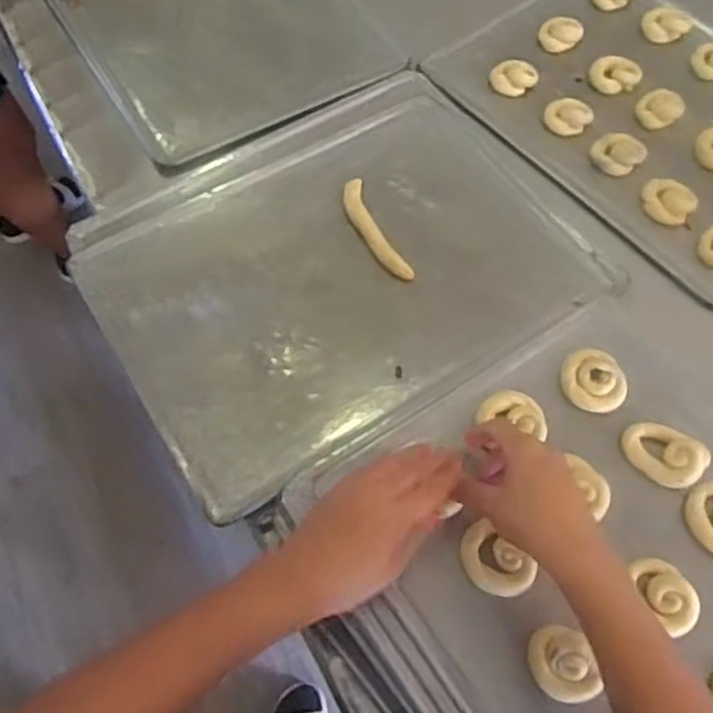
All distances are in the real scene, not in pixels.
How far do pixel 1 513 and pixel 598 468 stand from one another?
139.6cm

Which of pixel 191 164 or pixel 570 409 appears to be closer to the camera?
pixel 570 409

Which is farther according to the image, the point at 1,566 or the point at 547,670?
the point at 1,566

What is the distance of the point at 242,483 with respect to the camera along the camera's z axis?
624mm

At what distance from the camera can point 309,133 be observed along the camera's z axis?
2.682 feet

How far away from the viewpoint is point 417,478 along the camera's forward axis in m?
0.520

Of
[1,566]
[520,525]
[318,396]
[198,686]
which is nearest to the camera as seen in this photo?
[198,686]

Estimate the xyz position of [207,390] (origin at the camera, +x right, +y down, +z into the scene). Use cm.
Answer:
(-13.9, 3.2, 67.4)

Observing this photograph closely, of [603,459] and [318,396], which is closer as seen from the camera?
[603,459]

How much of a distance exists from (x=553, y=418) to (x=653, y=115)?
44.8 cm

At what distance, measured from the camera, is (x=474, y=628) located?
54.5cm

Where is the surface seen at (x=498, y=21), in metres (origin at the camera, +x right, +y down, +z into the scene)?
(0.183, -0.431, 0.928)

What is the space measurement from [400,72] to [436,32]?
0.287ft

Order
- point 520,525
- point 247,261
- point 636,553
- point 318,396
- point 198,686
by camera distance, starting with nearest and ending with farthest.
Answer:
point 198,686, point 520,525, point 636,553, point 318,396, point 247,261

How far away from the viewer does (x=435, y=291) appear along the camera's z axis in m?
0.726

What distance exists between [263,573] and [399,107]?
573mm

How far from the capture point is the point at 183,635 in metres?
0.444

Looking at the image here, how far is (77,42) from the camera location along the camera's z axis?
899 millimetres

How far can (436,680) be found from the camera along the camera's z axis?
1.724 ft

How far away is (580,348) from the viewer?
646 millimetres

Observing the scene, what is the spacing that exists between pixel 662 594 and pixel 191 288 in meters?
0.500

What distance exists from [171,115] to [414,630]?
631 mm

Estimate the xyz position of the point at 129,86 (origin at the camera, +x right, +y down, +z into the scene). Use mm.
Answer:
(-273, -325, 868)
